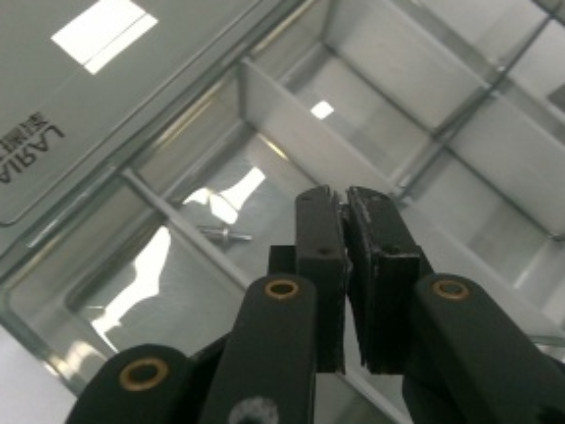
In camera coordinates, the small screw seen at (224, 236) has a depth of 160 millimeters.
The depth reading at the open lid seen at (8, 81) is 166 millimeters.
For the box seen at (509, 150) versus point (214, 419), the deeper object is the box seen at (509, 150).
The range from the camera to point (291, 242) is 161 millimeters.
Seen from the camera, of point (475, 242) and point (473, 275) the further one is point (475, 242).
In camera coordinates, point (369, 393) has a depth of 149 millimeters.
